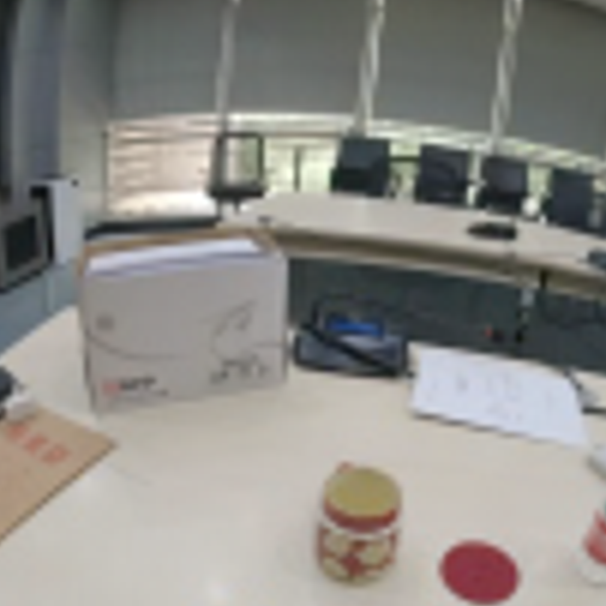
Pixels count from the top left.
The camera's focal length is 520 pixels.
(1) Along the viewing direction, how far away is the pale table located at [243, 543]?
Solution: 0.53 m
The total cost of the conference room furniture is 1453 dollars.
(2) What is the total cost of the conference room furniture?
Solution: The total cost of the conference room furniture is 1453 dollars.
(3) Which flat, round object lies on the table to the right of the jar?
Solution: A red disc.
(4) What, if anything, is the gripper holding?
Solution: Nothing visible.
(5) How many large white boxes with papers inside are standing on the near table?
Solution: One.
